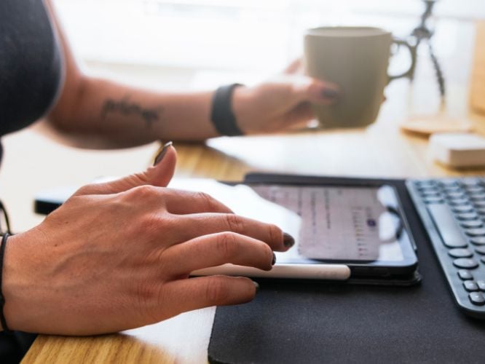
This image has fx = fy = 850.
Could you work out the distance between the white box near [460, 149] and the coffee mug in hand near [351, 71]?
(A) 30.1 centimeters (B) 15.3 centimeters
B
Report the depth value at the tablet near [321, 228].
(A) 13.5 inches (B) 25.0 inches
B
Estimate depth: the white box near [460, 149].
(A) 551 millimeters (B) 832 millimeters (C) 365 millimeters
B
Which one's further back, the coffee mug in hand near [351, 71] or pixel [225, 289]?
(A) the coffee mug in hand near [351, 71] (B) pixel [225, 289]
A
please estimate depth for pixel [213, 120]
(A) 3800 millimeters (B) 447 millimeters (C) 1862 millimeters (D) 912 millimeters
D
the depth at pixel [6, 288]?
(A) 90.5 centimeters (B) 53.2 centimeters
B
